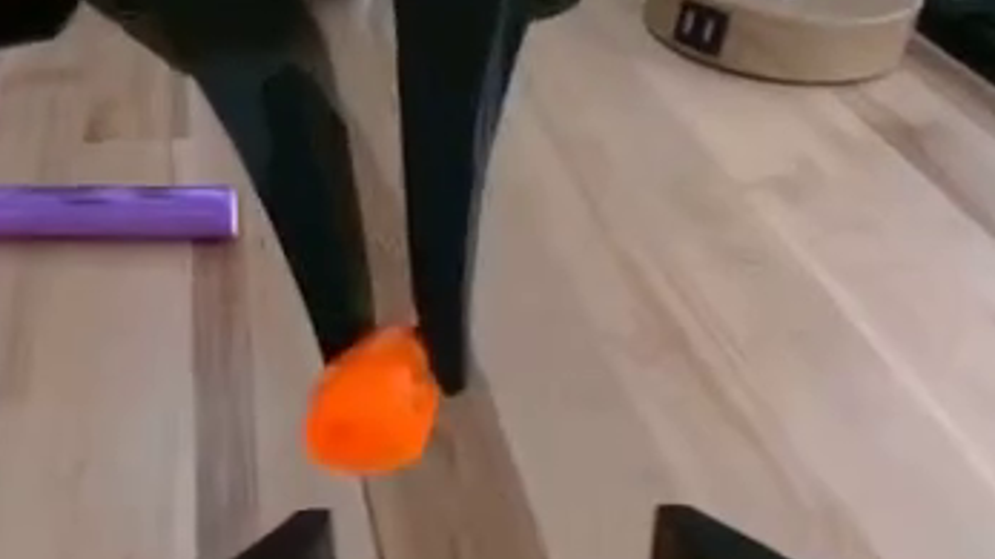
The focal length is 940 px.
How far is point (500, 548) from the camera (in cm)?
24.1
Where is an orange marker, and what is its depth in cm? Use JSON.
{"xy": [371, 425], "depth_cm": 10.9}
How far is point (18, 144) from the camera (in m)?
0.377
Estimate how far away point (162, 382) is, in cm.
27.9
